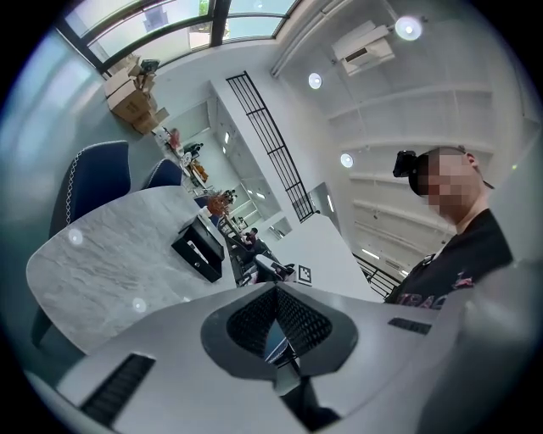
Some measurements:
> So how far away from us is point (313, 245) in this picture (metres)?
Depth: 3.664 metres.
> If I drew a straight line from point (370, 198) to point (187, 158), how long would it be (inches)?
Roughly 265.7 inches.
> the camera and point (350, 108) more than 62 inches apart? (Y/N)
Y
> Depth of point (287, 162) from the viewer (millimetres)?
Approximately 4441 millimetres.
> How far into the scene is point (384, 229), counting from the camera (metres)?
I'd say 4.982 metres.
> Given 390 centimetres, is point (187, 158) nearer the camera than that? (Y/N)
Y
